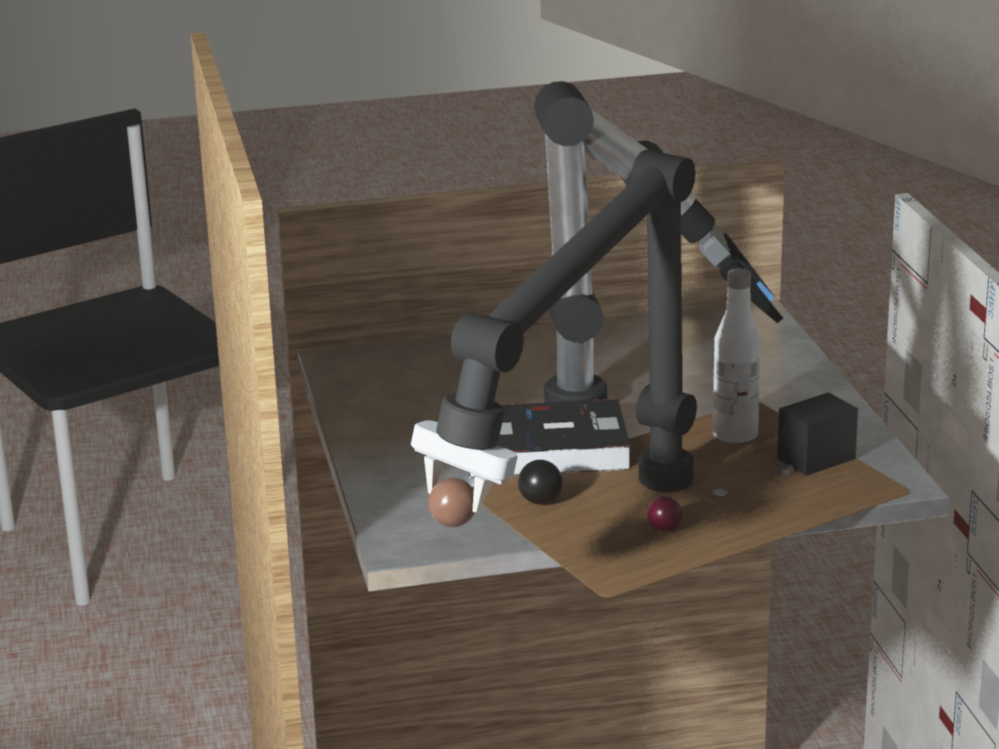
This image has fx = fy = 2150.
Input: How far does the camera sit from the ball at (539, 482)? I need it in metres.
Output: approx. 2.67 m
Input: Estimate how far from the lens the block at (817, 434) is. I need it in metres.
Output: approx. 2.74 m
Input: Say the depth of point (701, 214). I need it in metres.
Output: approx. 2.88 m
